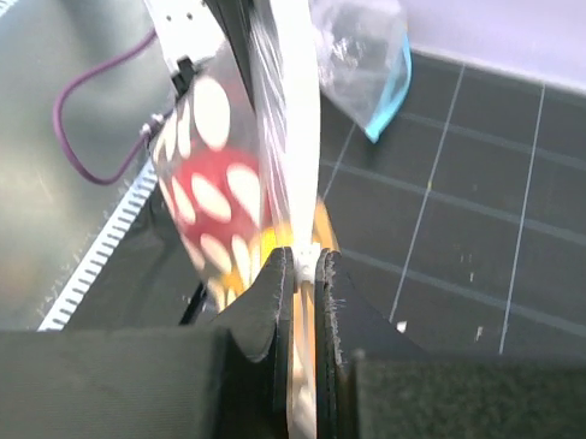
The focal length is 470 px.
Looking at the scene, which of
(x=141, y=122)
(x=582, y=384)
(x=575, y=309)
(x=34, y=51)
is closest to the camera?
(x=582, y=384)

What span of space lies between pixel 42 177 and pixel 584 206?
24.56 inches

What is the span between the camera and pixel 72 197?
545mm

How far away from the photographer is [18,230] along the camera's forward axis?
0.53 m

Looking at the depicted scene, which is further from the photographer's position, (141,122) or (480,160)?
(141,122)

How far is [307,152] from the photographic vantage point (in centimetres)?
14.4

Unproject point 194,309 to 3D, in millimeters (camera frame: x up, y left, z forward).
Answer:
(-90, 98, 476)

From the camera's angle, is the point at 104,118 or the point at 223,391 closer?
the point at 223,391

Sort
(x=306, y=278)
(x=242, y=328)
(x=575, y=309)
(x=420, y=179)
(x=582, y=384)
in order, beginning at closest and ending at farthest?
(x=582, y=384) < (x=242, y=328) < (x=306, y=278) < (x=575, y=309) < (x=420, y=179)

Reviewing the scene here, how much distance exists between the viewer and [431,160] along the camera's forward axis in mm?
552

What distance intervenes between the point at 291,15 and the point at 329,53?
0.45 m

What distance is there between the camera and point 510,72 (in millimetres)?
617

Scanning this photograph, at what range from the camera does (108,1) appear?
0.71m

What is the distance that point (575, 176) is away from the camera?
1.749 ft

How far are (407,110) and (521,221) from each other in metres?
0.20

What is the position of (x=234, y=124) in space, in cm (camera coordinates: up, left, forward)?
(4.1, 2.5, 20.4)

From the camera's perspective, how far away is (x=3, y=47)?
26.49 inches

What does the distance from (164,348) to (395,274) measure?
466mm

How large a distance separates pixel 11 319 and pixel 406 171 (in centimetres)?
44.4

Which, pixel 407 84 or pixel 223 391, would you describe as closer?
pixel 223 391

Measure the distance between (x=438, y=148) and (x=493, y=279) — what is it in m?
0.17

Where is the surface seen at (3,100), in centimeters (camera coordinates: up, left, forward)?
(15.6, 37.8, 62.4)

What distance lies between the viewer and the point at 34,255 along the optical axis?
0.51 metres
